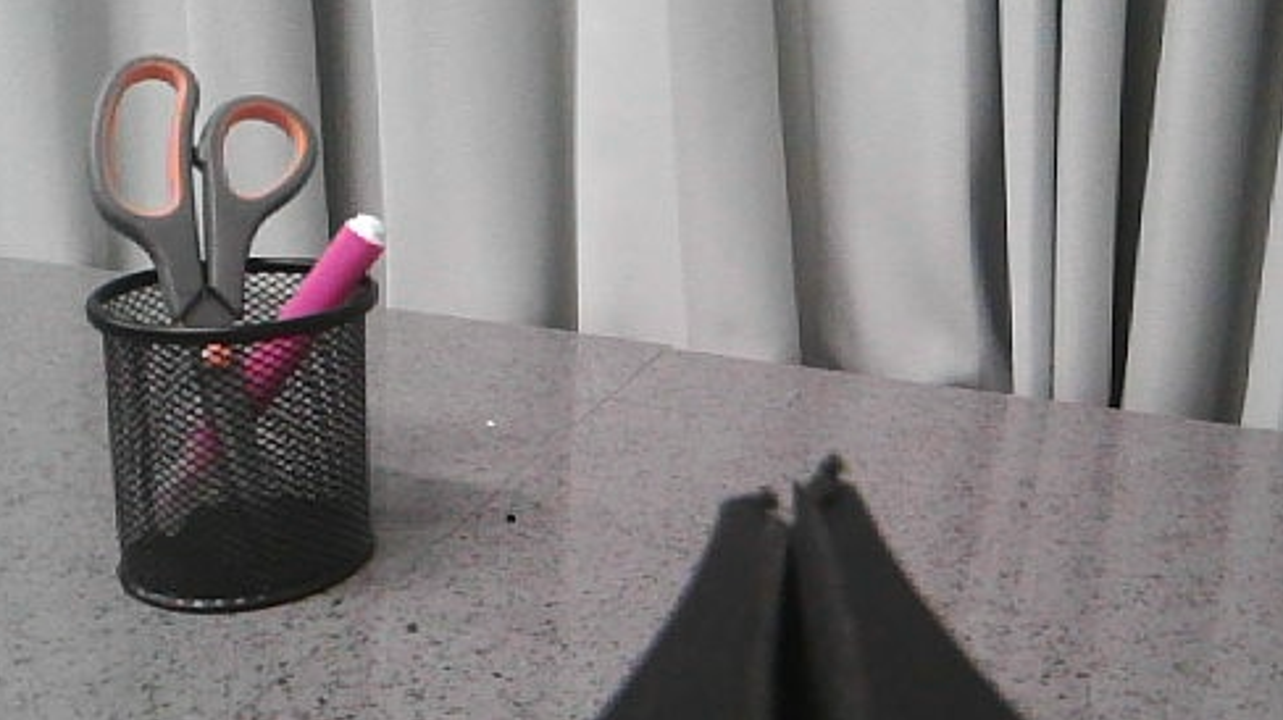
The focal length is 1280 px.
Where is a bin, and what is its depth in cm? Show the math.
Location: (230, 450)
Edges: (233, 326), (261, 606)
Apparent size = √((261 − 233)² + (606 − 326)²) = 281 px
Actual size ≈ 9.5 cm
Distance from the camera = focal length × actual size ÷ apparent size = 1280 × 9.5 ÷ 281 = 43.3 cm
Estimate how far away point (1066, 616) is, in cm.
44.9
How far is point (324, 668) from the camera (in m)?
0.39
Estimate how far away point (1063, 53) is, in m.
0.65
